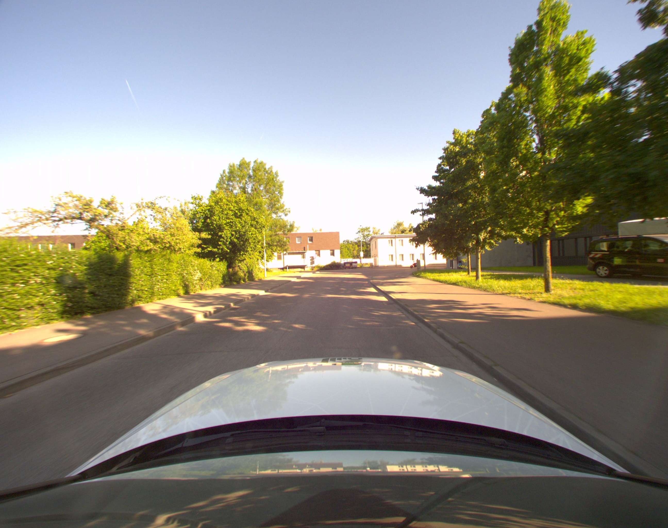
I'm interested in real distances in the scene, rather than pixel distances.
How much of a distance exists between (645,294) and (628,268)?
592 centimetres

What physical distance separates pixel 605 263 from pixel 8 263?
20454 mm

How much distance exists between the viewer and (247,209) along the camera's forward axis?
18898 mm

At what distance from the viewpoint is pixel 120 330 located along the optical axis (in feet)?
19.9

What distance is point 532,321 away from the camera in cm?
541

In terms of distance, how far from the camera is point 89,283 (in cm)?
792

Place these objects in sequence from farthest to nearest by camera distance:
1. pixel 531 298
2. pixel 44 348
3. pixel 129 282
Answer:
1. pixel 129 282
2. pixel 531 298
3. pixel 44 348

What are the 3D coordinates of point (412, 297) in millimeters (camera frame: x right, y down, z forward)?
(2863, 1337, 9736)

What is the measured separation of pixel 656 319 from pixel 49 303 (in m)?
14.4

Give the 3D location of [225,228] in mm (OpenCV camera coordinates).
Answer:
(-8053, -2419, 17739)

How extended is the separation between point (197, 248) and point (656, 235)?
826 inches

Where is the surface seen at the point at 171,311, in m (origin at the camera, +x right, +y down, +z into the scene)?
(-5.65, 1.63, 8.46)

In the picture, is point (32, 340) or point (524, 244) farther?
point (524, 244)

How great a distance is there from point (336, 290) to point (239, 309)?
5689mm

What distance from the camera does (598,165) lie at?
4.02 m

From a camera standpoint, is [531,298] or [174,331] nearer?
[174,331]

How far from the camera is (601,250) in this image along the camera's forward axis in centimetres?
1134

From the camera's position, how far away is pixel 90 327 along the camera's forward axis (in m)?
6.44

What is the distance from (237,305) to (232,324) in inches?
146

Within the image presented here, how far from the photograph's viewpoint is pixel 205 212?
18001mm

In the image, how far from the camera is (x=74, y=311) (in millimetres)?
7619

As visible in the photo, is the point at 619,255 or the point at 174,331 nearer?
the point at 174,331

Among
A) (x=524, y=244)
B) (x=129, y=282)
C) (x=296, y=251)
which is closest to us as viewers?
(x=129, y=282)
